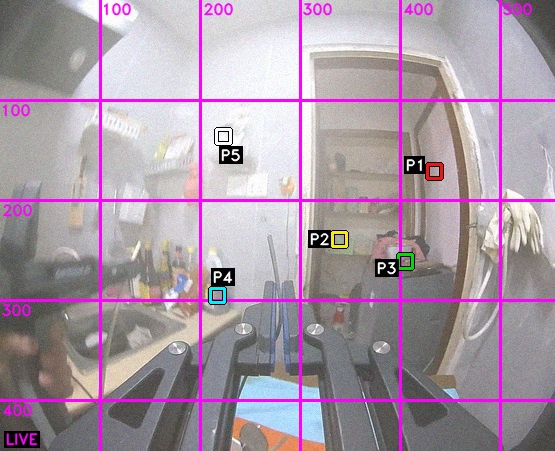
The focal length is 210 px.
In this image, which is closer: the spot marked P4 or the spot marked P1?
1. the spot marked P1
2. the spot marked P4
2. the spot marked P4
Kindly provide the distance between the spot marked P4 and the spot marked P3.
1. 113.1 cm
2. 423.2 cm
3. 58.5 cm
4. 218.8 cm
1. 113.1 cm
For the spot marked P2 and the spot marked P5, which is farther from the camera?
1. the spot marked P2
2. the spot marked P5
1. the spot marked P2
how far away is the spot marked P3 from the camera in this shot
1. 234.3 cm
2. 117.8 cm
2. 117.8 cm
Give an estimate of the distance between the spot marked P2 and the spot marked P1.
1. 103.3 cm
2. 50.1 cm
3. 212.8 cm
1. 103.3 cm
